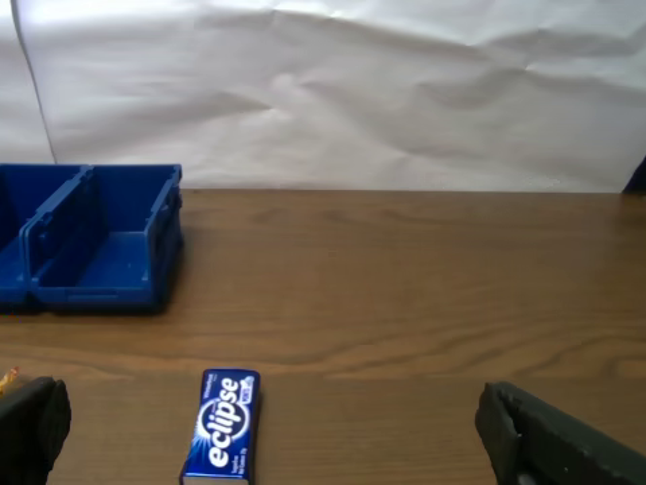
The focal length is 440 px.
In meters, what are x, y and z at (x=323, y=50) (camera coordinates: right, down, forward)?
(0.000, -0.222, 0.514)

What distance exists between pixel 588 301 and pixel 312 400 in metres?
0.288

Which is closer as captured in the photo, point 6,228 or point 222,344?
point 222,344

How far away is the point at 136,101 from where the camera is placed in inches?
20.37

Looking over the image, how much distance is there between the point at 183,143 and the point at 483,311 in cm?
39.8

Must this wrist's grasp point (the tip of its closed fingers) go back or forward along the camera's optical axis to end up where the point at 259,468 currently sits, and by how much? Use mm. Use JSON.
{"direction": "forward", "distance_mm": 156}

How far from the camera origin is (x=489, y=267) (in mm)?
471

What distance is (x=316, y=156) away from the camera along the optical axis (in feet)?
1.898

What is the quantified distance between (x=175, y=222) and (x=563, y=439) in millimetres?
387

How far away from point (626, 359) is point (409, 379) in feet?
0.584

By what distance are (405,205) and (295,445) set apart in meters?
0.383

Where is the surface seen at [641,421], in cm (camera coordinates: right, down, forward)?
(21.1, 11.9, 31.4)

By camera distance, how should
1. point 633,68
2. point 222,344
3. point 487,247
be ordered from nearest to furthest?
point 222,344, point 487,247, point 633,68

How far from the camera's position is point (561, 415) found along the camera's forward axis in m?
0.082

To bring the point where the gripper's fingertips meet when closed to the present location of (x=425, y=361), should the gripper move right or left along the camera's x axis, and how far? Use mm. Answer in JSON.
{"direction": "right", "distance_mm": 87}

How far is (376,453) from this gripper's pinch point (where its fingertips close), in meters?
0.202

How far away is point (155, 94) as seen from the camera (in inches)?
20.30

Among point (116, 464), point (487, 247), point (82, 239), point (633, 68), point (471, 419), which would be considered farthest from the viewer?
point (633, 68)

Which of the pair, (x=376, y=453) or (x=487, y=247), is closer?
(x=376, y=453)

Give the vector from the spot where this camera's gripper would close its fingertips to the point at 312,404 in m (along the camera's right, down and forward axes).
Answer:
(0.003, 0.079, 0.200)

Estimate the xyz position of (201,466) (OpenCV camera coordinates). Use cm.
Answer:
(-6.5, 12.0, 22.8)

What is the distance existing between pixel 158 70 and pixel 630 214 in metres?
0.623

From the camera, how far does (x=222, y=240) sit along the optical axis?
1.577ft

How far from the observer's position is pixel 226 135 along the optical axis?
0.551 metres

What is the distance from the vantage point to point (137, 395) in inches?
11.41

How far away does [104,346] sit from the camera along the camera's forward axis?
0.325m

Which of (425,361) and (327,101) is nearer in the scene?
(425,361)
